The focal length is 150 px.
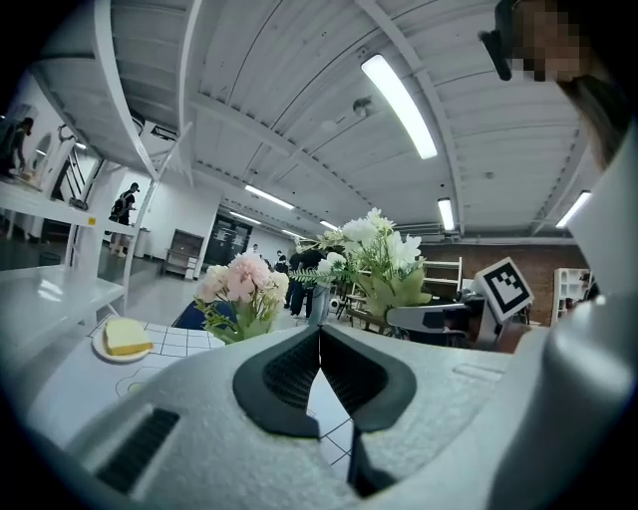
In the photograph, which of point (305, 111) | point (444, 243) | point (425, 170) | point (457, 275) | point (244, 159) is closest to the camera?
point (305, 111)

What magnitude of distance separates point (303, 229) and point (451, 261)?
15.975ft

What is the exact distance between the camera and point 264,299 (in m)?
0.228

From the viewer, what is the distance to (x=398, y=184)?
249.0cm

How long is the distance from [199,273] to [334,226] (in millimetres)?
4482

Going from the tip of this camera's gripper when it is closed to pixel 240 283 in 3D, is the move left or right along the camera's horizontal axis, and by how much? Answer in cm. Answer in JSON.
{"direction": "left", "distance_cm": 12.5}

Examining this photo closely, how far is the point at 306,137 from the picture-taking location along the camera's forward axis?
1946 millimetres

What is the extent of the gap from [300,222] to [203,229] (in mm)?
3098

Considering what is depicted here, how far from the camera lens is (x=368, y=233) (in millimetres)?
259

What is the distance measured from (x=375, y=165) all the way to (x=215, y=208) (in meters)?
4.400

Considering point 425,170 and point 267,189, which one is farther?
point 267,189

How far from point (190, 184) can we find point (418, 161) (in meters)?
5.290

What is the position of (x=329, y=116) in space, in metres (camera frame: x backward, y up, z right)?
(-1.512, 1.700, 0.130)

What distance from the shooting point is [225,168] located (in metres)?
2.971

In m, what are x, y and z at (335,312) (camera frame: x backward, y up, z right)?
(-3.939, -1.681, 0.448)

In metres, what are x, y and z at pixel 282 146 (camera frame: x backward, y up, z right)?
(-1.982, 1.581, -0.551)

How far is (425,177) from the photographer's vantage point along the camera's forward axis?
6.858ft

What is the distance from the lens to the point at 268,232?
5328mm

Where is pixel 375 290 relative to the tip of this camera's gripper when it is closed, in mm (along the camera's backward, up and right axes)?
(-118, -10, 82)

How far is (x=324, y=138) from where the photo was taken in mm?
1908

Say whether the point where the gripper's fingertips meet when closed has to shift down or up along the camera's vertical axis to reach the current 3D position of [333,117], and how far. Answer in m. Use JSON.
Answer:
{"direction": "up", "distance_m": 1.744}

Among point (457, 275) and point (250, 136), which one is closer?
point (250, 136)

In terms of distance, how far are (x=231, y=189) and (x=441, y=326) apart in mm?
4832

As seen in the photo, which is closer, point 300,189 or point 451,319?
point 451,319

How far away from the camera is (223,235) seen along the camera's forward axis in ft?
14.674

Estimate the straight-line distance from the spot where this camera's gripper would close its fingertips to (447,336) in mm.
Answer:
170

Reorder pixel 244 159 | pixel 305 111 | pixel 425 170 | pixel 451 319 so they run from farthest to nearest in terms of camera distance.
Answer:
pixel 244 159 → pixel 425 170 → pixel 305 111 → pixel 451 319
